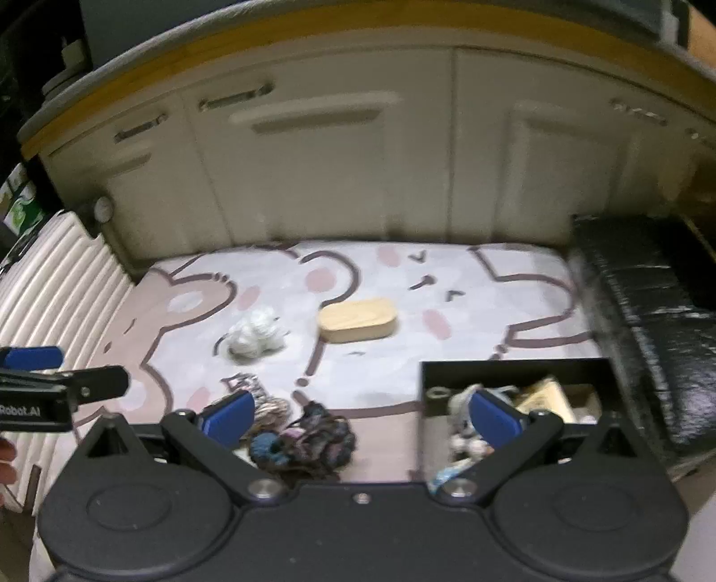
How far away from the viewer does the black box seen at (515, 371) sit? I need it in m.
0.277

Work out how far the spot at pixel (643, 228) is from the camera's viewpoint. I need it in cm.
35.0

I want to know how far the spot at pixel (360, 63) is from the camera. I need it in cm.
30.1

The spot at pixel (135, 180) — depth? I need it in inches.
16.7

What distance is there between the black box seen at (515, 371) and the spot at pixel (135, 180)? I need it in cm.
59.8

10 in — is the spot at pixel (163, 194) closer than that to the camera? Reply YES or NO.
NO

